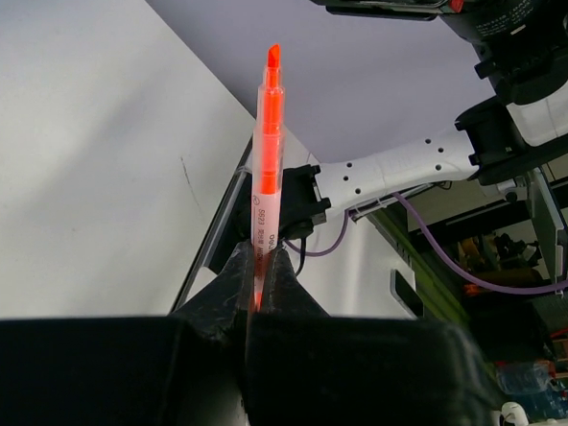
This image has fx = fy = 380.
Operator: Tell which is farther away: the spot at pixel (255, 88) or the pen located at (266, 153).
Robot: Farther: the spot at pixel (255, 88)
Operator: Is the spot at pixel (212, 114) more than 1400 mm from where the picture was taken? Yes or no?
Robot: No.
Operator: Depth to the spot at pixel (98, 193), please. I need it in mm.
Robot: I'd say 418 mm.
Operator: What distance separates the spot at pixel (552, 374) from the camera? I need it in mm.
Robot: Close to 3821 mm.
